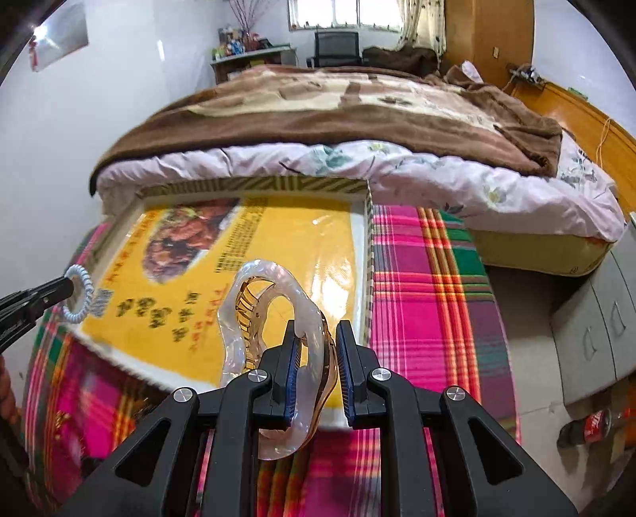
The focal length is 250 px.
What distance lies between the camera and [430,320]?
0.600 ft

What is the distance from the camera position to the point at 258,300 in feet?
0.411

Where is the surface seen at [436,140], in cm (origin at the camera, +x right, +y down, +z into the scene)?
(32.4, -34.1, 53.7)

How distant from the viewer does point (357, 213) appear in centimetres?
26.0

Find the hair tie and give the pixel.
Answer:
(79, 294)

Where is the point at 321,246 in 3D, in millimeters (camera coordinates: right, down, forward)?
(5, -20, 234)

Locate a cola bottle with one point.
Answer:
(592, 426)

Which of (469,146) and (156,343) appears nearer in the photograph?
(156,343)

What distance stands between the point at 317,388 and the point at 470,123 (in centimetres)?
97.5

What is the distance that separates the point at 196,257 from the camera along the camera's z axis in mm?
231

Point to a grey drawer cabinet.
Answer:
(588, 330)

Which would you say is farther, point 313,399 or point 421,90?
point 421,90

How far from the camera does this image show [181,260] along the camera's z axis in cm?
23.1

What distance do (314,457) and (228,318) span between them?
4.33 inches

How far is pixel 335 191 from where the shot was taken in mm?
262

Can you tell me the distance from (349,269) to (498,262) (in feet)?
1.840

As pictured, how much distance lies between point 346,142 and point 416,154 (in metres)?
0.157

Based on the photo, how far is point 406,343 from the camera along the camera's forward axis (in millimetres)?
173

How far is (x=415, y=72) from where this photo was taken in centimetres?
146.7

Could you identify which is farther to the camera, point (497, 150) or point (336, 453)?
point (497, 150)
